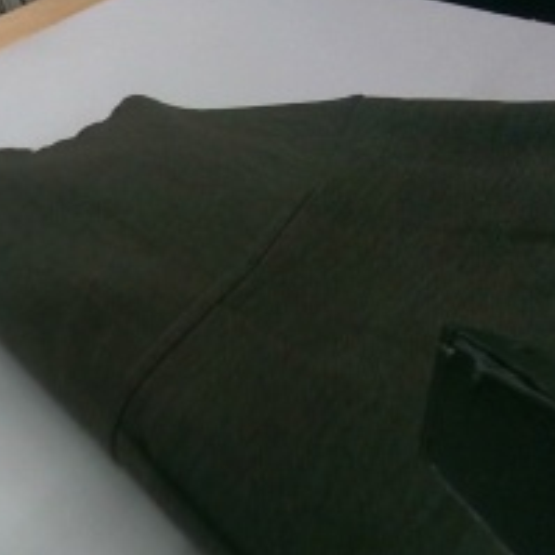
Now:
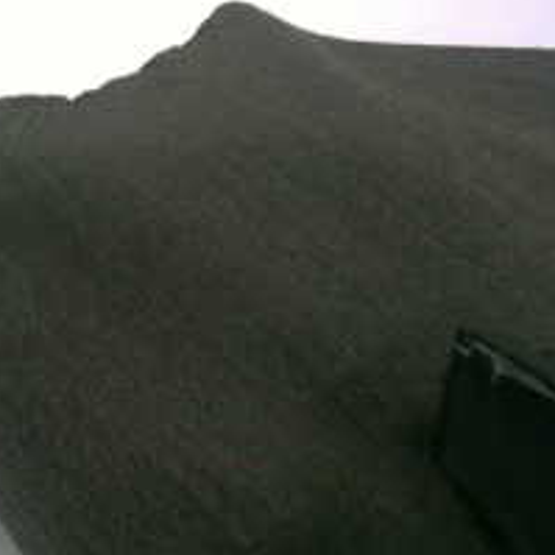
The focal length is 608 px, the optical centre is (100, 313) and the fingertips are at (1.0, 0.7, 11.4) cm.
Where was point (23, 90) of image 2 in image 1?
[6, 145]
